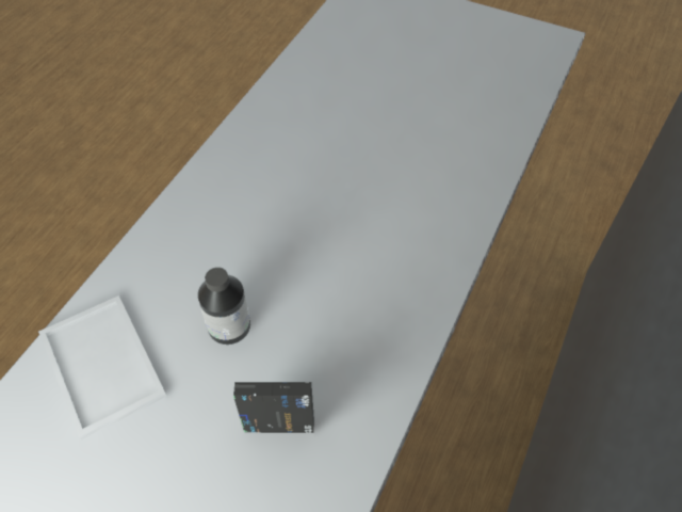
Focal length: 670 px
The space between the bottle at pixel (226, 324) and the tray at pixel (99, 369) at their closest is 88 millimetres.
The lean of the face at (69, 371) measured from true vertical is 90 deg.
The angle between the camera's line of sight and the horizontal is 54 deg.
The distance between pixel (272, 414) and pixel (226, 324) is 147 millimetres.
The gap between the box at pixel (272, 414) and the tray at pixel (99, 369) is 113 millimetres.
